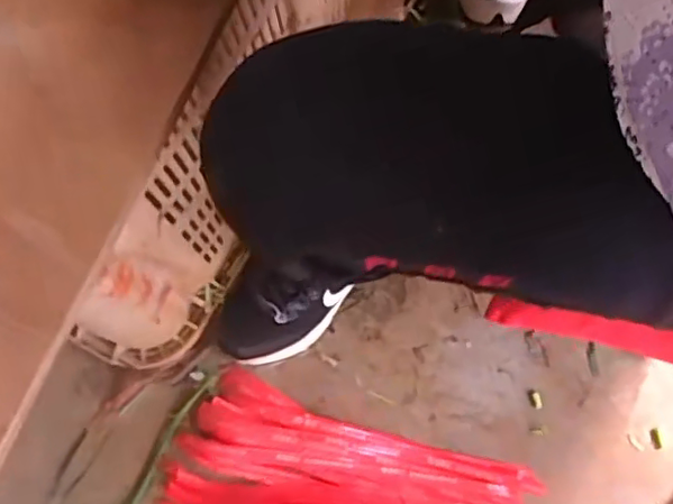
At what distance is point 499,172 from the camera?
14.85 inches

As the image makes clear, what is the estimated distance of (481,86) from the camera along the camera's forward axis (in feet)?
1.25

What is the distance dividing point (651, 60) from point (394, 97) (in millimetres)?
151

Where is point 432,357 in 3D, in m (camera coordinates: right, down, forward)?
(0.104, 0.117, 0.731)

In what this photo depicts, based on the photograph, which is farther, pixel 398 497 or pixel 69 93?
pixel 398 497

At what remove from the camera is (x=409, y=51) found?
14.53 inches

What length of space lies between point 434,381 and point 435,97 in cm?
42.0

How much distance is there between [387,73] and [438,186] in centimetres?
6.8

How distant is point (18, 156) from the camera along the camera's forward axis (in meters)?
0.36

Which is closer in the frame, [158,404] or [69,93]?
[69,93]

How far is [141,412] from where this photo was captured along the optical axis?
2.297ft

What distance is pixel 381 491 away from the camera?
0.69 m

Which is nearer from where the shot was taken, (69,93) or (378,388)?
(69,93)

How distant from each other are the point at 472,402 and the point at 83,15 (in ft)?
1.77

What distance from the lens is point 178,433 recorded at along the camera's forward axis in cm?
69.9

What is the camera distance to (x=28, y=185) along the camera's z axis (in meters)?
0.36

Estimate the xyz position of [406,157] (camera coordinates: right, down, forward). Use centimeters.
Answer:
(3.7, -5.1, 36.5)

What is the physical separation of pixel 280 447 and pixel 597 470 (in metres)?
0.34

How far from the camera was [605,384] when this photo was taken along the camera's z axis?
0.72m

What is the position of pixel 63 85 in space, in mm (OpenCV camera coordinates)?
(-156, -95, 379)

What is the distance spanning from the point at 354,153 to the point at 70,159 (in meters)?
0.16
